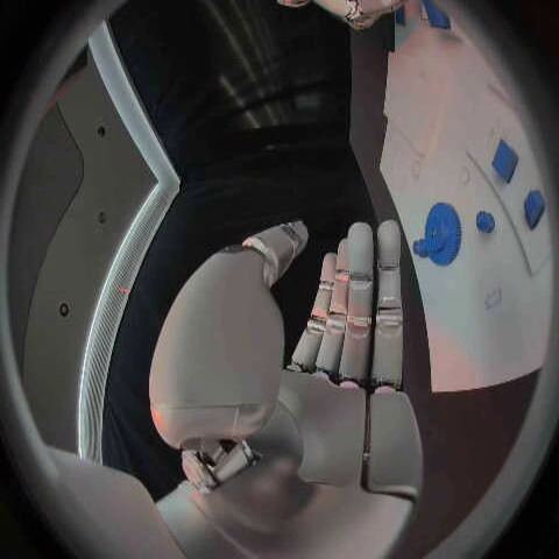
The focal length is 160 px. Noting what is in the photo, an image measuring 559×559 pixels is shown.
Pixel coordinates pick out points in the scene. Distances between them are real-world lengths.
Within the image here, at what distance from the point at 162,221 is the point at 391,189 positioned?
4.625 ft

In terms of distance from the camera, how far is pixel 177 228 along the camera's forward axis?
3.021ft

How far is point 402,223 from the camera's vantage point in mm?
252

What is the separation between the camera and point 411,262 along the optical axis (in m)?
0.23

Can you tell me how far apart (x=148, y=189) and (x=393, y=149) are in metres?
1.50

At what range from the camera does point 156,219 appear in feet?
3.21

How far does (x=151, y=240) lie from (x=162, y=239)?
13.3 centimetres

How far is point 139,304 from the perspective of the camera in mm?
771

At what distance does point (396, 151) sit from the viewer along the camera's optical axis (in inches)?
9.23

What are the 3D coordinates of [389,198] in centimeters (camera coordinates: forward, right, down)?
(30.0, 24.8, -15.1)

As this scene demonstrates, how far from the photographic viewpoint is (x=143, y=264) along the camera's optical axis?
2.929 ft

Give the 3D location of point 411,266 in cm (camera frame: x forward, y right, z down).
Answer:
(22.7, 23.0, -2.0)

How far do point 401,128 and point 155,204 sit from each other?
1.47 metres

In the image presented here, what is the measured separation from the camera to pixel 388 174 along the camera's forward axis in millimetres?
290

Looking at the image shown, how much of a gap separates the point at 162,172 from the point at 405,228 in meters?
1.58

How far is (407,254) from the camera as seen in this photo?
242 mm

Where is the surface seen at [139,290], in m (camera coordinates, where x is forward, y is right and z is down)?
(0.815, -0.960, 0.055)
